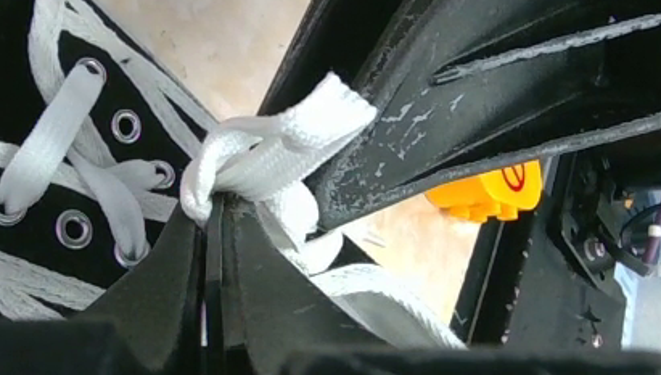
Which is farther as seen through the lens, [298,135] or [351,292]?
[351,292]

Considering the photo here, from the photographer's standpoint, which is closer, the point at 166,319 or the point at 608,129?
the point at 166,319

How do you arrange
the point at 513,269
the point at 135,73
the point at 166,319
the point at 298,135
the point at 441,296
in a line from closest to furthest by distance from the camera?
the point at 166,319
the point at 298,135
the point at 135,73
the point at 441,296
the point at 513,269

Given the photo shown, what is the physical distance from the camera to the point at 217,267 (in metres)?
0.10

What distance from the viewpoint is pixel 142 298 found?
0.282ft

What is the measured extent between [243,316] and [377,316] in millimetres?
116

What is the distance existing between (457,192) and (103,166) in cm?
21.3

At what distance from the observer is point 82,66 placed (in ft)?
0.53

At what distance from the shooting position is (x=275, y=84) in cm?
15.9

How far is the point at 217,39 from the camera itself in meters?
0.26

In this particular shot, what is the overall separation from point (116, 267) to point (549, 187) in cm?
34.6

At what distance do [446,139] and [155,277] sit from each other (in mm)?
76

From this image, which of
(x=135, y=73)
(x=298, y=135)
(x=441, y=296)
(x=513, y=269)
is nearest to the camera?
(x=298, y=135)

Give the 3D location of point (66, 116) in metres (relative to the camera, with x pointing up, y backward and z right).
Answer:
(0.016, -0.150, -0.060)

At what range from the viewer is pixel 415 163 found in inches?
5.83

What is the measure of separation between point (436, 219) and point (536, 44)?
0.708ft

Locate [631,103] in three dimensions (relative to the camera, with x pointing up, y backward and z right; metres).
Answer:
(0.018, -0.158, 0.063)

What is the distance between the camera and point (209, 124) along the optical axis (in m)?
0.19

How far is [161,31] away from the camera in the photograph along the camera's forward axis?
0.776ft

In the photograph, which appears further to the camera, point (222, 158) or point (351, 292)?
point (351, 292)

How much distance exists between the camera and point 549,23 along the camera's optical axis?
14.8cm

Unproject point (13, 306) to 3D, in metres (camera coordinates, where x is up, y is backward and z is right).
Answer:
(-0.025, -0.136, -0.065)
